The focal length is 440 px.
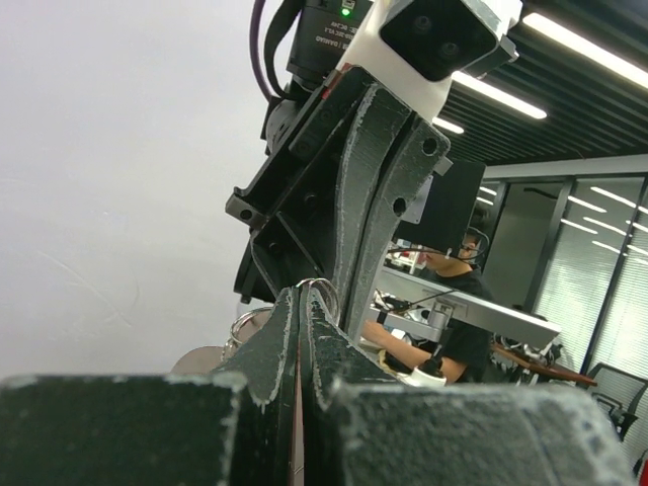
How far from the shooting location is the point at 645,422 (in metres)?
3.46

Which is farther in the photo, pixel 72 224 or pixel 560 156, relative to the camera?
pixel 560 156

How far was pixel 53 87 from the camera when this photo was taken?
0.68 meters

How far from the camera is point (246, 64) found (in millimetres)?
761

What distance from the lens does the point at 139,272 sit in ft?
2.46

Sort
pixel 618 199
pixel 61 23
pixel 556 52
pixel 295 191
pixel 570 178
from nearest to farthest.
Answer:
pixel 295 191
pixel 61 23
pixel 556 52
pixel 618 199
pixel 570 178

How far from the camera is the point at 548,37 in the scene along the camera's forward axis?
115.65 inches

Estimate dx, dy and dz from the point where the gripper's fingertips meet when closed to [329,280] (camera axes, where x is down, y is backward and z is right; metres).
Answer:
(-0.004, -0.030, 0.010)

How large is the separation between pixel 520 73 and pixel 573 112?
700 mm

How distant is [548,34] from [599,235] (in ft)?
7.57

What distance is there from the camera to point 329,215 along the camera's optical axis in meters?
0.21

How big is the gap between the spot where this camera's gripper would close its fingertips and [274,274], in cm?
5.9

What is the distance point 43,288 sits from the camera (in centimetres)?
70.7

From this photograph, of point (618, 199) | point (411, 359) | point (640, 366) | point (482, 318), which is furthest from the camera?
point (618, 199)

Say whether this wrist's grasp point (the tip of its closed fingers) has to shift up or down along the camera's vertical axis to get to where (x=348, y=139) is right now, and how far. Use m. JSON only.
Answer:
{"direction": "up", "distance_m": 0.064}

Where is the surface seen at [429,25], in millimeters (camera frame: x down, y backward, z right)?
(-97, -196, 47)

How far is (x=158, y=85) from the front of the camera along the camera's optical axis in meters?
0.72

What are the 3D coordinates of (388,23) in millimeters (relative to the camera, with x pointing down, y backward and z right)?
(-101, -202, 29)

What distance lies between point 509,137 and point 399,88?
4.77m

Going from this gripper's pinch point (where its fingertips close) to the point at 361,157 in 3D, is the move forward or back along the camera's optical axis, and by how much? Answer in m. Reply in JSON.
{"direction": "forward", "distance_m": 0.042}

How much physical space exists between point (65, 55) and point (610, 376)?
13.857ft

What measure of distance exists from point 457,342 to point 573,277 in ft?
12.02

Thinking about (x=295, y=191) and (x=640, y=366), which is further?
(x=640, y=366)

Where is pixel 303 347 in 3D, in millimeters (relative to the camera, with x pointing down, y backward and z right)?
(23, -94, -5)

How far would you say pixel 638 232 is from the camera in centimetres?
412.1

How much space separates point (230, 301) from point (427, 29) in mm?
673

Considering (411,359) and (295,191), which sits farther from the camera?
(411,359)
